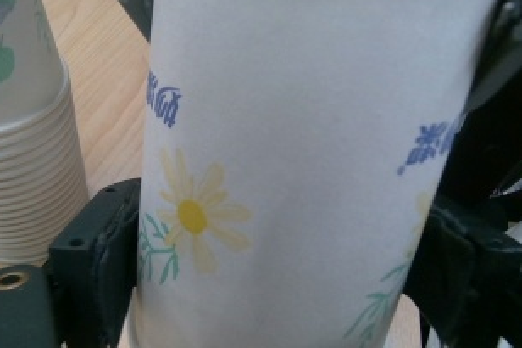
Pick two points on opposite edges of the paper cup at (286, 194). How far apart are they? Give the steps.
Physical size ~ 5.5 cm
Edges: (142, 183), (429, 205)
Apparent size = sqrt((429 - 142)**2 + (205 - 183)**2) = 288 px
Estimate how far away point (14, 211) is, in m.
0.17
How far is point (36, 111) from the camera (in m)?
0.15
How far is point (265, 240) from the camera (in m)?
0.06
